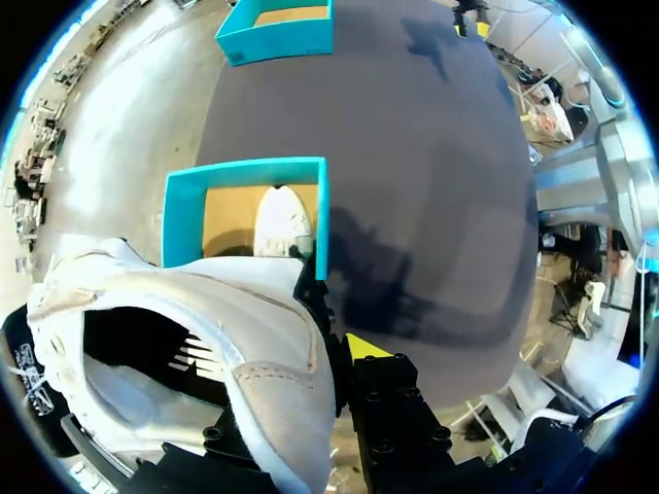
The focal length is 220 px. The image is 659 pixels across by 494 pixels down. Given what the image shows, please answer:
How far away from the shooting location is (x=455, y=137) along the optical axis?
0.425 meters

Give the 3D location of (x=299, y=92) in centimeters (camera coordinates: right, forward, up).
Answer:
(-7.1, 43.1, 39.8)

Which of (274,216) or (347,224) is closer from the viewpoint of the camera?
(274,216)

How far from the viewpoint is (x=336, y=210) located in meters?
0.445

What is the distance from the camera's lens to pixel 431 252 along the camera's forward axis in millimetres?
443

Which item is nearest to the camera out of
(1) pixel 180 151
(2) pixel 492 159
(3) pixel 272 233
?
(3) pixel 272 233

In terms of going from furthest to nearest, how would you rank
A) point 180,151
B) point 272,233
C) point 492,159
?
point 180,151 → point 492,159 → point 272,233

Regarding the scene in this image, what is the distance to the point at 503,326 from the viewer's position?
0.446 meters

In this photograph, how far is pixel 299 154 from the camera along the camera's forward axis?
44.0cm

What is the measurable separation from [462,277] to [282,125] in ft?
1.818

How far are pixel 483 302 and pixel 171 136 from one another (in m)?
1.957

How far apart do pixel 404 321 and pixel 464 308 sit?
166mm

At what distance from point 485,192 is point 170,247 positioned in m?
0.715

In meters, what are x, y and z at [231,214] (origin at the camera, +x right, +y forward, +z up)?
(-0.213, 0.444, 0.083)

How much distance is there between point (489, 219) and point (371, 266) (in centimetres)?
33.5

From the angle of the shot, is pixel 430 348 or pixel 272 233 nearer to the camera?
pixel 272 233

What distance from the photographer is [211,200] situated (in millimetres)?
443

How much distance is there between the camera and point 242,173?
347 millimetres

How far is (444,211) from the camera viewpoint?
43.7cm

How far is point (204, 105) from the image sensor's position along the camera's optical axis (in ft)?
3.644

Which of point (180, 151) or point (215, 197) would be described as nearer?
point (215, 197)

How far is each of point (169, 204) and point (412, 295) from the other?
1.748 feet

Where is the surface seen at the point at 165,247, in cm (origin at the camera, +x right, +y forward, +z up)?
(-29.9, 32.0, 0.9)
